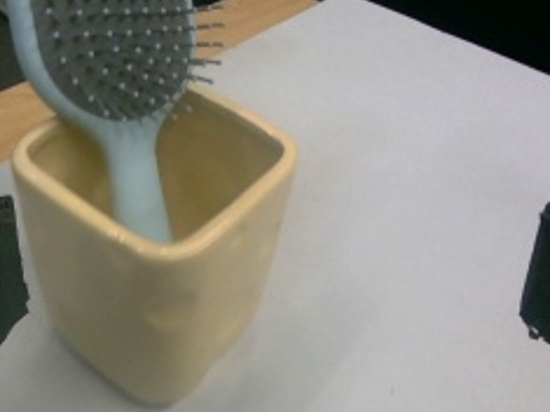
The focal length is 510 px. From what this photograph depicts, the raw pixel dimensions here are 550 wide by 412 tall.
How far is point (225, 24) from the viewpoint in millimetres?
530

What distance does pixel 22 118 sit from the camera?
14.56 inches

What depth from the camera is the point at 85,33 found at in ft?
0.548

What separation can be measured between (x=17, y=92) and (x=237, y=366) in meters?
0.297

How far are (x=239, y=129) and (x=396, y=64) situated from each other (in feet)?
1.083

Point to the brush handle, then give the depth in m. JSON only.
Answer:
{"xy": [139, 183], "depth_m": 0.199}

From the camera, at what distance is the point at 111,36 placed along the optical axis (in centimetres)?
17.4

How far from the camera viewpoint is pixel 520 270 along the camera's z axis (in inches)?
12.93

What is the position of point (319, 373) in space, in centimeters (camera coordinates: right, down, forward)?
(2.1, 8.2, 25.2)

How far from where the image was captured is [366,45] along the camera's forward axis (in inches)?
20.04

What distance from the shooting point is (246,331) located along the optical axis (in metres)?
0.260

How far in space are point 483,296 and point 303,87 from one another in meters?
0.219

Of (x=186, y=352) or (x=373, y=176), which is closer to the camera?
(x=186, y=352)

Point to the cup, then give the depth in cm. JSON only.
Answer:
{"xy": [155, 258], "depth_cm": 14.8}

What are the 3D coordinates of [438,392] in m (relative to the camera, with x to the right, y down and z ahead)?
(0.079, 0.091, 0.258)

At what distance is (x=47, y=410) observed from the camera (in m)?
0.212

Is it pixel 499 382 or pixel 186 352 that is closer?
pixel 186 352

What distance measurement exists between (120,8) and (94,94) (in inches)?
1.26

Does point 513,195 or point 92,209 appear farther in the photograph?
point 513,195
